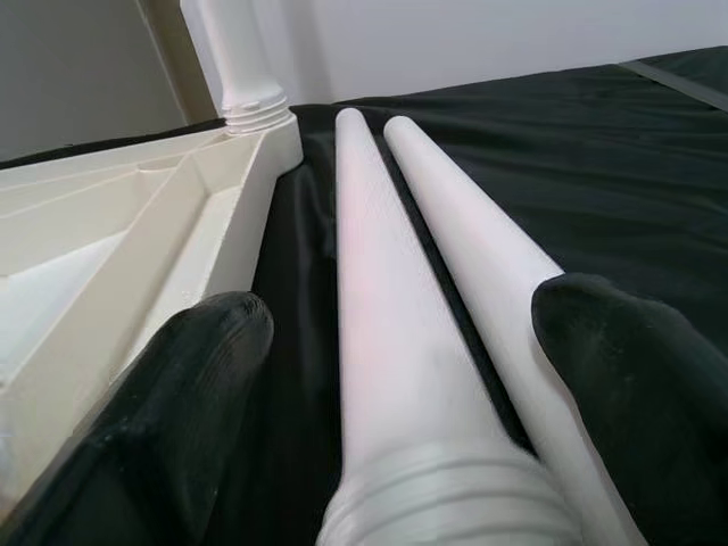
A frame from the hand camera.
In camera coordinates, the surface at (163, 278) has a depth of 231 millimeters.
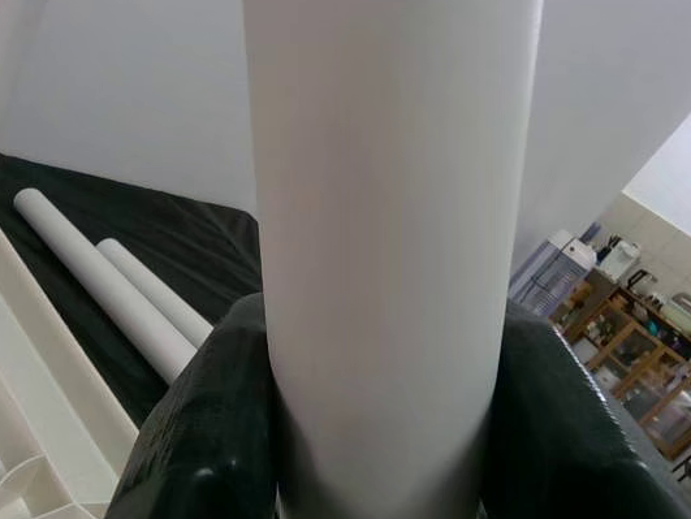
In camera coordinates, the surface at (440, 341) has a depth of 59 millimeters.
